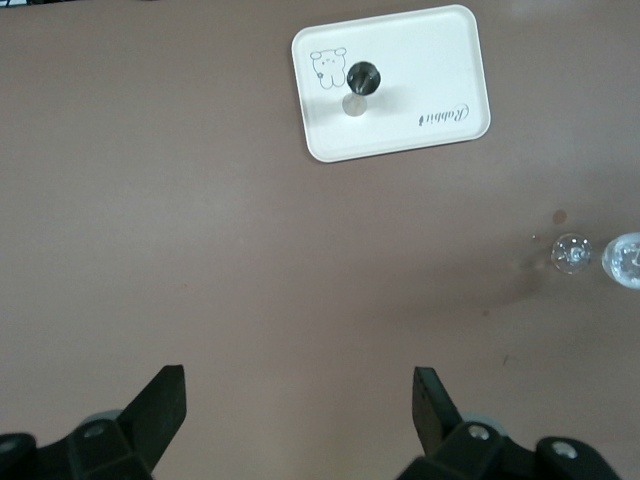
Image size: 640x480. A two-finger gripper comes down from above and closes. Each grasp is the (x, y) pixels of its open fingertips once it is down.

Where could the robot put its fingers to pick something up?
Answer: [[339, 76], [383, 92]]

